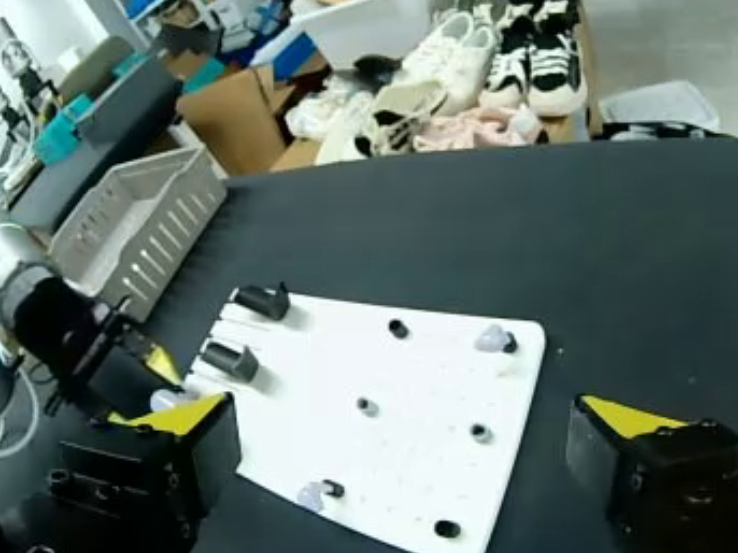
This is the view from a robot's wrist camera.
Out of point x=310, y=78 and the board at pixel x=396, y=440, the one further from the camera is point x=310, y=78.
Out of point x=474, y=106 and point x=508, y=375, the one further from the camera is point x=474, y=106.
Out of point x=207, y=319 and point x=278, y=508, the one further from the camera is point x=207, y=319.
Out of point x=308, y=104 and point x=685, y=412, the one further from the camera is point x=308, y=104.
